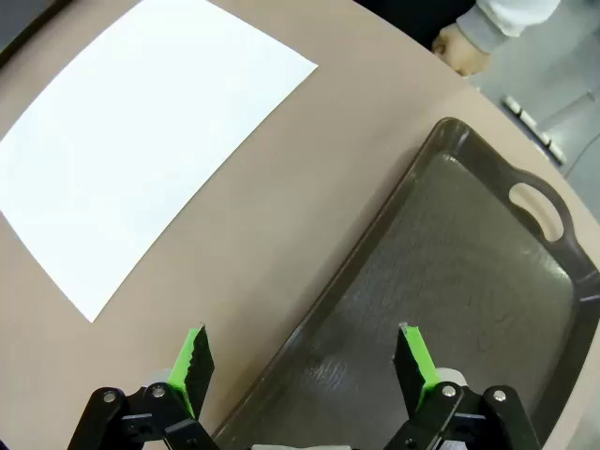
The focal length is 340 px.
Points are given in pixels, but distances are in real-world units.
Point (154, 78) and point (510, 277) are 0.378 m apart.
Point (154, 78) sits 0.266 m from the camera.
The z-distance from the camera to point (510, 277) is 0.275 m.
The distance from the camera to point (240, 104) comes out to 0.273 m.
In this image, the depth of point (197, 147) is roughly 0.260 m.
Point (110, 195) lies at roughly 0.242 m from the camera.
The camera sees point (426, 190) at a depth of 0.276 m.
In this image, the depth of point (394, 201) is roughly 0.244 m.
